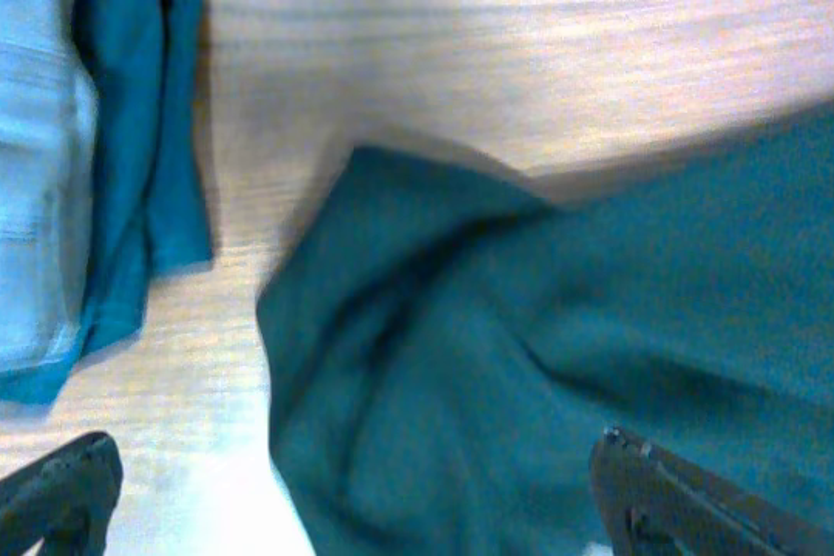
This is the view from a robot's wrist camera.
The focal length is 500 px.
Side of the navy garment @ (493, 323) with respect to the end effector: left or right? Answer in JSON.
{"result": "right"}
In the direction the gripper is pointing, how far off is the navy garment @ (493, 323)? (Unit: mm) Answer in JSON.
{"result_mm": 129}
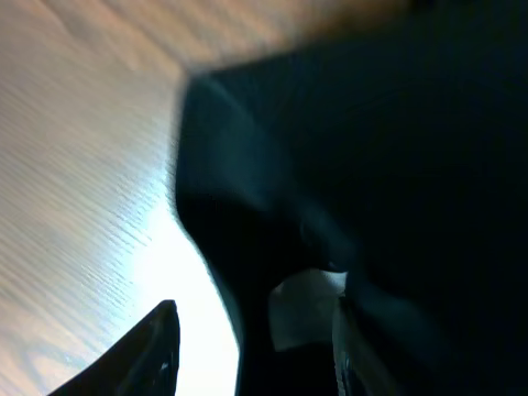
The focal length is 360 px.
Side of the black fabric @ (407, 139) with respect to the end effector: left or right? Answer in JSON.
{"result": "right"}
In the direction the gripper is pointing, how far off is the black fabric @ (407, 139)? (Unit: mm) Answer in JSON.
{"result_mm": 73}
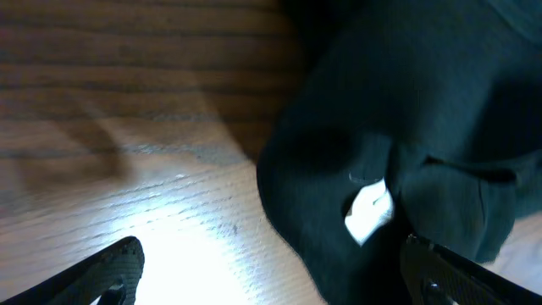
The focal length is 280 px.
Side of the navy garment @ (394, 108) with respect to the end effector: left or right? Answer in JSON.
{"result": "right"}
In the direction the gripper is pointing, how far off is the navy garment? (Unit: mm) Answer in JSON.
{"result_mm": 57}
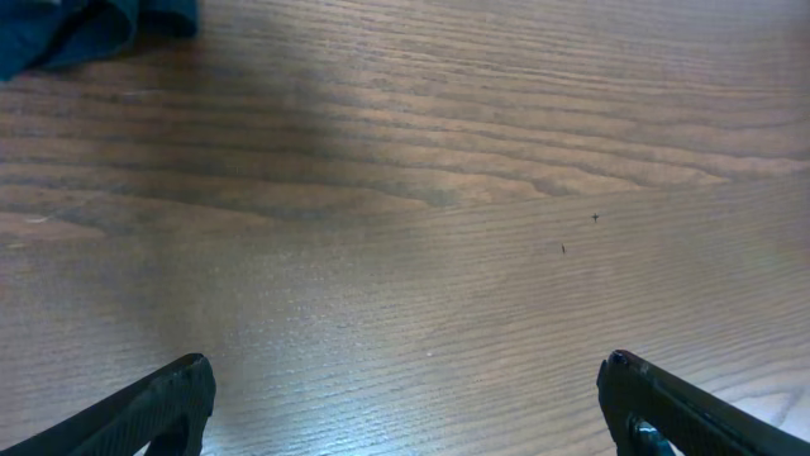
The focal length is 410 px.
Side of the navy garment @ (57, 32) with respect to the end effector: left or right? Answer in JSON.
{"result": "left"}
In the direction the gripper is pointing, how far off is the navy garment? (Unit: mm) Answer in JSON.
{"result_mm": 96}
